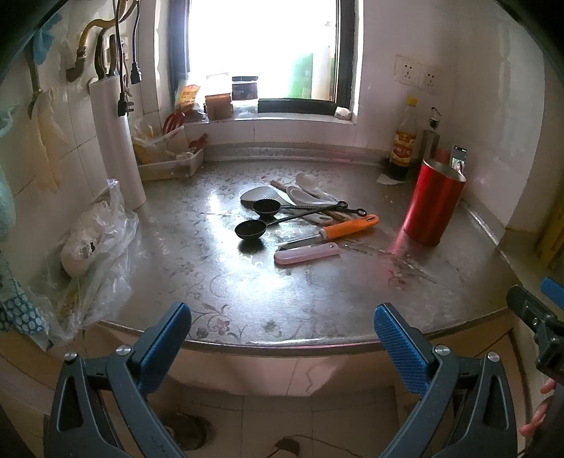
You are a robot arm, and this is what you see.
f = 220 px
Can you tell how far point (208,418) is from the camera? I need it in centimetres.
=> Along the camera's viewing axis, point (208,418) is 67.9 centimeters out.
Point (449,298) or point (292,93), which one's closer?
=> Weighing point (292,93) against point (449,298) for camera distance, the nearer is point (449,298).
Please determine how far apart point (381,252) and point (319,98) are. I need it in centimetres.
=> distance from point (381,252) to point (319,98) is roughly 58.8 centimeters
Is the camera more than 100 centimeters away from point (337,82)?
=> no
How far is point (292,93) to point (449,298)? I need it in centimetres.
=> The distance separating point (292,93) and point (449,298) is roughly 72.7 centimeters.
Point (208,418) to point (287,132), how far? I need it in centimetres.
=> Point (208,418) and point (287,132) sit about 115.0 centimeters from each other.
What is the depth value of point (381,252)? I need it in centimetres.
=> The camera depth at point (381,252) is 32.6 centimeters.
